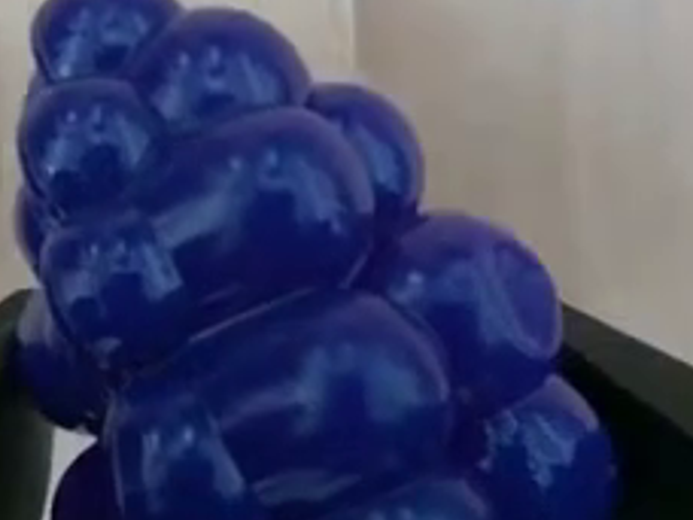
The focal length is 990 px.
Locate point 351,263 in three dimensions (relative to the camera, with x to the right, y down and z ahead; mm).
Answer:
(0, 0, 74)

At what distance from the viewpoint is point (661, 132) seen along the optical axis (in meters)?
0.136

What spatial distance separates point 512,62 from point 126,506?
84 millimetres

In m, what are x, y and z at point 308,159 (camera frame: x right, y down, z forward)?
(-0.003, -0.007, 0.072)

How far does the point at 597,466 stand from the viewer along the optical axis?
8.0 centimetres

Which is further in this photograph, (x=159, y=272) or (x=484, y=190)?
(x=484, y=190)

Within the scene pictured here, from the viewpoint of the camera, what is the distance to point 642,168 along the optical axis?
137 millimetres

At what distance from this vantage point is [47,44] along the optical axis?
3.16 inches

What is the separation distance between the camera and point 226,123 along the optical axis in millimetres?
75

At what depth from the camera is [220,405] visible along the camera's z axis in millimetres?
69

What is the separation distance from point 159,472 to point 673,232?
0.299 feet

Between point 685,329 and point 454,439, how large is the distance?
3.05 inches

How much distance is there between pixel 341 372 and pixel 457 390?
0.42 inches

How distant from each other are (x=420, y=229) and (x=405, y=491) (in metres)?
0.020

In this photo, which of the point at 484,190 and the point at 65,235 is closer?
the point at 65,235

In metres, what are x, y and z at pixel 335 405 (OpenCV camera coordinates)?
(-0.001, 0.010, 0.069)

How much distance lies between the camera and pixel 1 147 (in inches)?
5.10

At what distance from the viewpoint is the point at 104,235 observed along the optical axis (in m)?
0.071

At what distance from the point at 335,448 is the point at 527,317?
0.019 m

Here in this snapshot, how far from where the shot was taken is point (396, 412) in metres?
0.070
